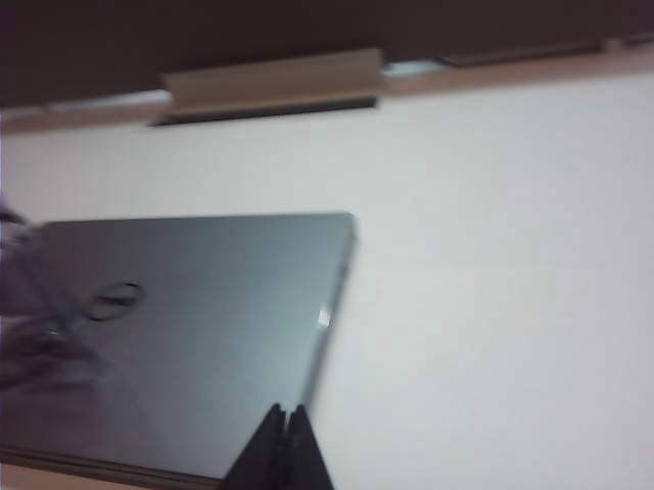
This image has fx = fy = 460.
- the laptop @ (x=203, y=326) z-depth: 30 cm
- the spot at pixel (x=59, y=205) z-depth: 55 cm
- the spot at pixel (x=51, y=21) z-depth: 80 cm
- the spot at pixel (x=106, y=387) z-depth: 27 cm
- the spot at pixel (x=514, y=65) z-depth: 68 cm
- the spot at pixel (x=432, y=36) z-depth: 68 cm
